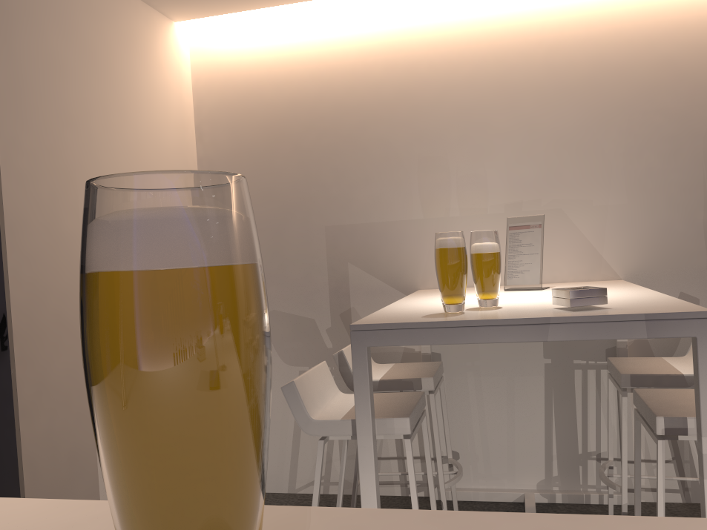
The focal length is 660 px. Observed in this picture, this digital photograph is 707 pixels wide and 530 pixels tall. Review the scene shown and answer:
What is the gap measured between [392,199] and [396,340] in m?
1.61

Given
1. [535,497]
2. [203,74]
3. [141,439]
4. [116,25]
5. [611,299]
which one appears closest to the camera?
[141,439]

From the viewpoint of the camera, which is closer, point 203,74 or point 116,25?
point 116,25

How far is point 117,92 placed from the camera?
9.77ft

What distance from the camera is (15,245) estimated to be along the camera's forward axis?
2.31m

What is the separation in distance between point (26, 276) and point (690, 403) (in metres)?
2.31

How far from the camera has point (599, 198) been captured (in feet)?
10.5

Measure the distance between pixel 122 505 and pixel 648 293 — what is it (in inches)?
92.8

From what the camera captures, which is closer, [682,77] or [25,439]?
[25,439]

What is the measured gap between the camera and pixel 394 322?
194cm

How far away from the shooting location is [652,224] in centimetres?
315

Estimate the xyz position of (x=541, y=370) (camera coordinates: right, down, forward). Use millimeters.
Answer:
(942, 529, 3295)

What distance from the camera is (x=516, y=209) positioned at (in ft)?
10.8

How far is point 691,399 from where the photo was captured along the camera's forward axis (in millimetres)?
2184

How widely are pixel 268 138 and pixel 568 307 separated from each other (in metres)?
2.09

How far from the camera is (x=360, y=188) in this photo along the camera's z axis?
3.48m

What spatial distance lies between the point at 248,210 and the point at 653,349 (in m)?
3.21

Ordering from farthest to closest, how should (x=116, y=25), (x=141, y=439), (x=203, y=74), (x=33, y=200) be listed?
(x=203, y=74) → (x=116, y=25) → (x=33, y=200) → (x=141, y=439)

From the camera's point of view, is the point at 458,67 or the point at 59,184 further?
the point at 458,67

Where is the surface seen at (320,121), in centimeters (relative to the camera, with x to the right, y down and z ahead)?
(-18, -77, 352)

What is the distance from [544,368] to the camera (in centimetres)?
329

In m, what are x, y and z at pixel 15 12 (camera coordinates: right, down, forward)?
(-1.22, -0.91, 2.38)

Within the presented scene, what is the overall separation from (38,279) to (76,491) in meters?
0.84
